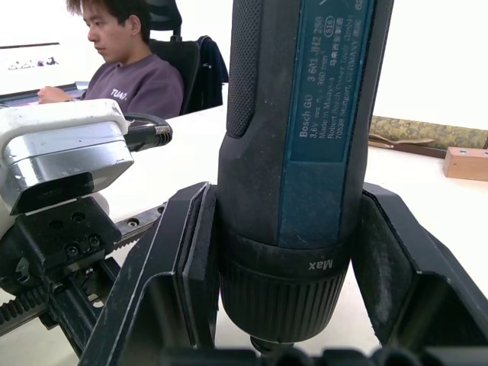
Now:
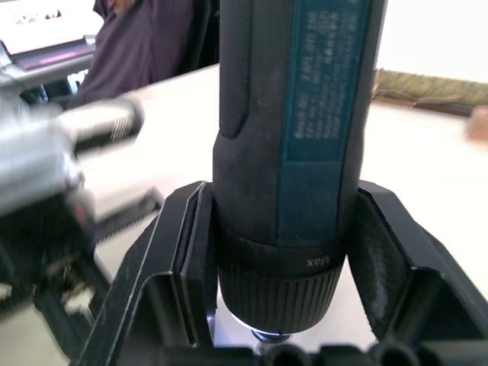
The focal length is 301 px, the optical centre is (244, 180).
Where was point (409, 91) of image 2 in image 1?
[386, 134]
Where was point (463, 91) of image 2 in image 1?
[436, 135]
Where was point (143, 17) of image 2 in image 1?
[136, 65]
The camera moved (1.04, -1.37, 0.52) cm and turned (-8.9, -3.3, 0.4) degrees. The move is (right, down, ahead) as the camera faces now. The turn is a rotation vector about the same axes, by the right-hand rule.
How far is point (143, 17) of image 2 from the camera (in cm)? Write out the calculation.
Same point in image 1: (136, 65)
Lens distortion: small
Corrected for the turn = (136, 65) rotated by (8.9, 3.3, -0.4) degrees = (147, 11)
Shift in y = 11 − 17 = -6 px, too small to triangulate
Depth ≈ 85.8 cm
